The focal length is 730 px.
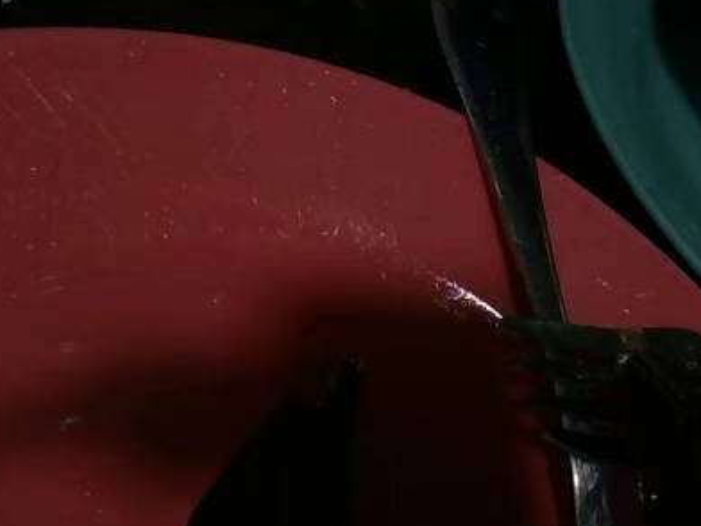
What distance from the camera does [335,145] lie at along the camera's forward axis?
120 millimetres

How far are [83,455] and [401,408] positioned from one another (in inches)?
1.74

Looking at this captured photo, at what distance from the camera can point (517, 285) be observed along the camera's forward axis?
0.117 m

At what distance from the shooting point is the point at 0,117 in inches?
4.37

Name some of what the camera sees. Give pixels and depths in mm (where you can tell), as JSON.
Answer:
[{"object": "spoon", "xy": [506, 179], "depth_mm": 122}, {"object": "fork", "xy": [700, 371]}]

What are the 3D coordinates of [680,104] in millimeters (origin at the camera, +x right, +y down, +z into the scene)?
(76, -37, 159)

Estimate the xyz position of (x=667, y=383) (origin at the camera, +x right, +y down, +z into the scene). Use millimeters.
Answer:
(41, 16, 89)

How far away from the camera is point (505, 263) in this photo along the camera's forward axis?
11.8cm

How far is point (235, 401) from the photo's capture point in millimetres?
107

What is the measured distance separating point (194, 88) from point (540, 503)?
83mm

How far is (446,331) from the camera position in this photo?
0.115 m

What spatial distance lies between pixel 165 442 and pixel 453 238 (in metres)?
0.054

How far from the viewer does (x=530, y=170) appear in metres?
0.122

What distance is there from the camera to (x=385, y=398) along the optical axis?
0.110m

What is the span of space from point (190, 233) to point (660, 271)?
0.078 meters
